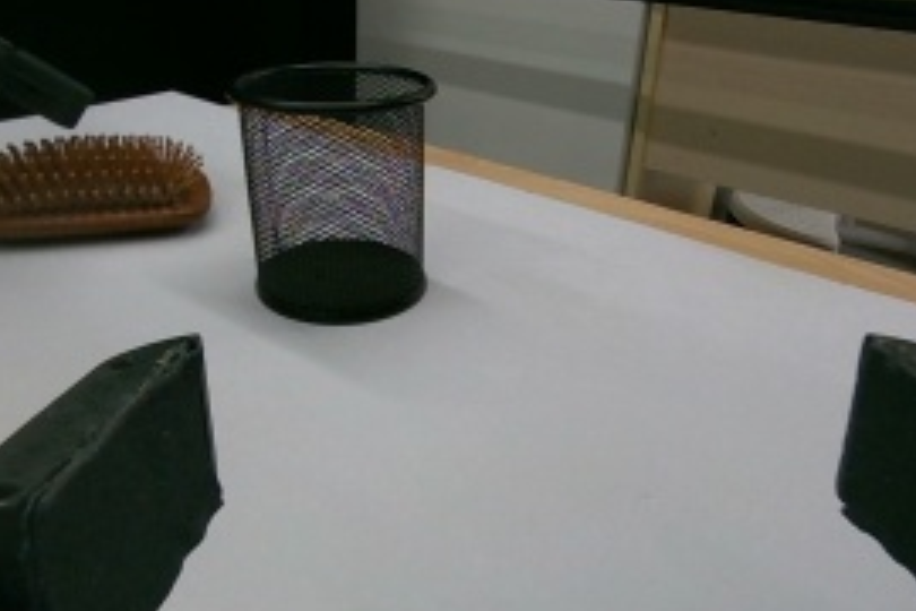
**If a visual-servo error is the hairbrush's pixel position minus the cup's, does the x part of that error point right or left?**
left

**If each half of the frame held a separate inventory, which half's inventory, right or left, would be missing the hairbrush?**
right

